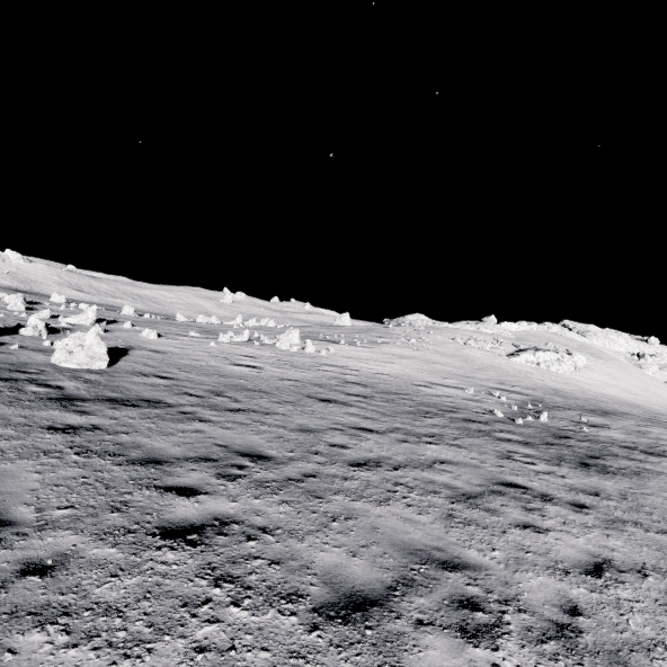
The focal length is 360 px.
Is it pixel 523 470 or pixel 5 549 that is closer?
pixel 5 549

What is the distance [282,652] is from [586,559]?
16.6 ft

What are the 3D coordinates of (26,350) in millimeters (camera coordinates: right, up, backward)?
(-11185, -667, -13032)

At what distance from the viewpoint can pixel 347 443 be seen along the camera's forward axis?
9.05 meters

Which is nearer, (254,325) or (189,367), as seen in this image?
(189,367)

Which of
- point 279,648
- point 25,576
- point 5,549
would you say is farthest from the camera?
point 5,549

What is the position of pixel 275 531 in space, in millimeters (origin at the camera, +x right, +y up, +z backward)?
(-770, -2633, -4793)

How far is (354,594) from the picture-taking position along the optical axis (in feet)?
12.8

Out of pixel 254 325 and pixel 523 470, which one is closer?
pixel 523 470

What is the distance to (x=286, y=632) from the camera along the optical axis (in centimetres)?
327

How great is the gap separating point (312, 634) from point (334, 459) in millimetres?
4528

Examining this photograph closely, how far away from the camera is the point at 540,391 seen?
28.1m

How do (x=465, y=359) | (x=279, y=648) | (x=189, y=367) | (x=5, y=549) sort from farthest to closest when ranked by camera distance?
(x=465, y=359) → (x=189, y=367) → (x=5, y=549) → (x=279, y=648)

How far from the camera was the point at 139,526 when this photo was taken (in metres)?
4.35

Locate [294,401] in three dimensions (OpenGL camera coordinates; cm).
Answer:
(-134, -238, -1243)

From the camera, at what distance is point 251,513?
5.12 m

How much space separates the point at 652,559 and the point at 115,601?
7802 mm

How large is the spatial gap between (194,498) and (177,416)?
4.01 metres

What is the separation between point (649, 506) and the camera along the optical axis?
8490 mm

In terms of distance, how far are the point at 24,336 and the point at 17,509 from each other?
1551cm

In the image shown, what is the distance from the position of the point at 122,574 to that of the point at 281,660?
5.88 ft

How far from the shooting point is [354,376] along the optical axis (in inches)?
777

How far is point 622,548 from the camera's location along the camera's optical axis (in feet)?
20.3
